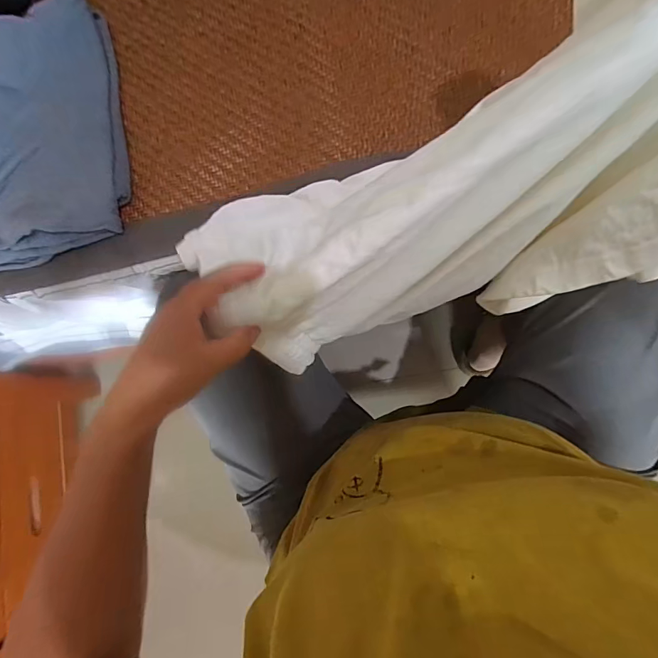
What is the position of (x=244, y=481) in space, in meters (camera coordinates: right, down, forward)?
(-0.100, 0.179, 0.475)

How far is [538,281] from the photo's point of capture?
34.2 cm

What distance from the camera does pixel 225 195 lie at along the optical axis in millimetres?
438

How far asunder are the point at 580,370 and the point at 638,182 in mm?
235

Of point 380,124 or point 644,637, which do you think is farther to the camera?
point 380,124

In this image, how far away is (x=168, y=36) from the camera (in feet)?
1.524

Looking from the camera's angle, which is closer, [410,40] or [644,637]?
[644,637]

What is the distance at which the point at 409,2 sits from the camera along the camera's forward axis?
44.3 cm

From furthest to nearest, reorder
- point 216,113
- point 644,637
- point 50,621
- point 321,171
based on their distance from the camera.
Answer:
point 216,113, point 321,171, point 50,621, point 644,637

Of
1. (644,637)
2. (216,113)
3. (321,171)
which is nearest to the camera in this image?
(644,637)

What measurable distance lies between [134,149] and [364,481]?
0.409 m

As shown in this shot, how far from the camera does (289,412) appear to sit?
47.3cm

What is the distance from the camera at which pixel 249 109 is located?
1.453 feet

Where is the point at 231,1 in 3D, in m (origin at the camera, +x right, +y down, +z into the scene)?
(-0.107, -0.352, 0.464)

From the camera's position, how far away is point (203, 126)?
444 mm

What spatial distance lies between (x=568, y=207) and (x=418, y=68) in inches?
9.17

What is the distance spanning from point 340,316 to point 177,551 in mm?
807

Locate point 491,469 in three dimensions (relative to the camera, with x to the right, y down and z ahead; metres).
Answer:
(0.110, 0.097, 0.290)

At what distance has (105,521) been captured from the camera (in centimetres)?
25.8

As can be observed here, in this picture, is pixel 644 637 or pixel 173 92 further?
pixel 173 92

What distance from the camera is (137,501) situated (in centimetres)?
28.6

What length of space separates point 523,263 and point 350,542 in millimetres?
255

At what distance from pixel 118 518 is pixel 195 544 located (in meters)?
0.777
